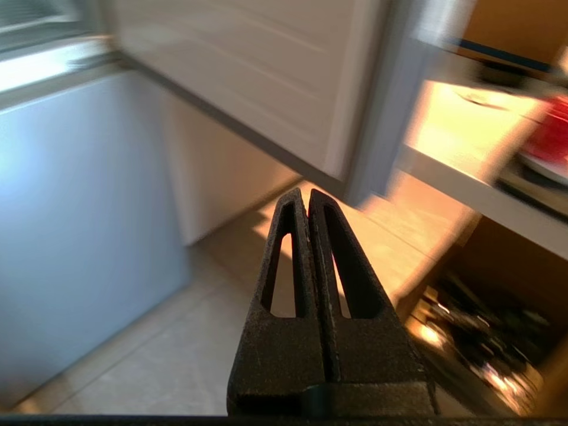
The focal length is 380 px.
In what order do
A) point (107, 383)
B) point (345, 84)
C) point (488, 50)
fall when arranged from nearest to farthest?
point (345, 84)
point (488, 50)
point (107, 383)

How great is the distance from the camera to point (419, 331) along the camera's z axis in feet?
3.814

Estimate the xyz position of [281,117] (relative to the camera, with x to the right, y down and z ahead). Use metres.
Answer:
(-0.003, -0.119, 0.474)

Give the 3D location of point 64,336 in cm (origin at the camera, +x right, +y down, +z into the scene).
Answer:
(-57.3, 32.3, 96.7)

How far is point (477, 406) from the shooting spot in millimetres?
1044

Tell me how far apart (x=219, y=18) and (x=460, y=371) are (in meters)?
1.096

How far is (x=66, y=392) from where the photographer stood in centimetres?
101.1

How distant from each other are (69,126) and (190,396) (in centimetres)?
76.5

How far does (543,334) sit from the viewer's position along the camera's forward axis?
1.103 meters

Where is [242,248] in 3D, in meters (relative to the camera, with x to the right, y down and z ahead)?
(-0.156, 0.132, 1.403)

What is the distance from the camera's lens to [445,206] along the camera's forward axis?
65.33 inches

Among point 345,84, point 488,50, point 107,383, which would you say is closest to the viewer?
point 345,84

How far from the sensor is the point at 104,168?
80.6 centimetres

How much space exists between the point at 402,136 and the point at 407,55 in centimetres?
9.9

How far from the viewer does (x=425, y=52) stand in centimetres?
36.1

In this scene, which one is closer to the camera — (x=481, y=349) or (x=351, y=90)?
(x=351, y=90)

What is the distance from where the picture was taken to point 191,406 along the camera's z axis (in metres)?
1.019

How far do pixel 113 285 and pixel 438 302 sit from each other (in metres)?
0.939

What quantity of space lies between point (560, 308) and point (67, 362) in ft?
4.521

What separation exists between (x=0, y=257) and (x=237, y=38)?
649mm

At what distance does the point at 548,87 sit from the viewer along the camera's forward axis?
0.643 meters

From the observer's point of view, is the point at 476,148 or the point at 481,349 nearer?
the point at 476,148

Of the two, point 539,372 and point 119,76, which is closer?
point 119,76
